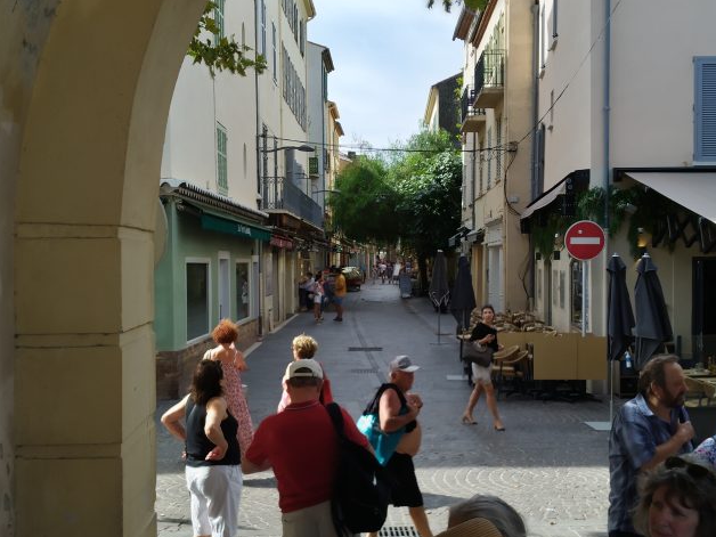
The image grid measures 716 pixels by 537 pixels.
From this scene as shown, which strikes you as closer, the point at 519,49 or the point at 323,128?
the point at 519,49

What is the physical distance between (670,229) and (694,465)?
1307 centimetres

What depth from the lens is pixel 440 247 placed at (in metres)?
45.5

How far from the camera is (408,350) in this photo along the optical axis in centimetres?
2341

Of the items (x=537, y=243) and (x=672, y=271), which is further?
(x=537, y=243)

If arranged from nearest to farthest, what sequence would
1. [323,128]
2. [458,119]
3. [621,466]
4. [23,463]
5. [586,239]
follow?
1. [23,463]
2. [621,466]
3. [586,239]
4. [458,119]
5. [323,128]

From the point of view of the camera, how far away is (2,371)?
344 cm

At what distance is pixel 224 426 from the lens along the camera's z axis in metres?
6.07

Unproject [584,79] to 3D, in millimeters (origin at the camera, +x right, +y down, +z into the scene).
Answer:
(3925, -3276, 16507)

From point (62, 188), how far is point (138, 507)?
1.32 meters

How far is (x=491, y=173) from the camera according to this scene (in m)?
29.2

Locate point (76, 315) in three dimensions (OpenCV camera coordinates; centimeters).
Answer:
(-105, 18, 360)

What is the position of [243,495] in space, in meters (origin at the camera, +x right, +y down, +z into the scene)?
(-1.07, 2.12, 8.90)

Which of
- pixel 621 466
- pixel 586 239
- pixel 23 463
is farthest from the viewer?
pixel 586 239

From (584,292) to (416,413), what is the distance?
8554mm

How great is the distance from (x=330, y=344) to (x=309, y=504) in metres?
20.2

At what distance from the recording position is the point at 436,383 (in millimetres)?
17121

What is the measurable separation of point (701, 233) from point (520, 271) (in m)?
10.9

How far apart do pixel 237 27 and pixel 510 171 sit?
8356 mm

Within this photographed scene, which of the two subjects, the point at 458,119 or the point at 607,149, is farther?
the point at 458,119

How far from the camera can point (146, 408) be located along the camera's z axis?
4060mm

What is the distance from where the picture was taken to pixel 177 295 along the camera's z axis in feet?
49.7

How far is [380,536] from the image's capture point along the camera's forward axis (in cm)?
744
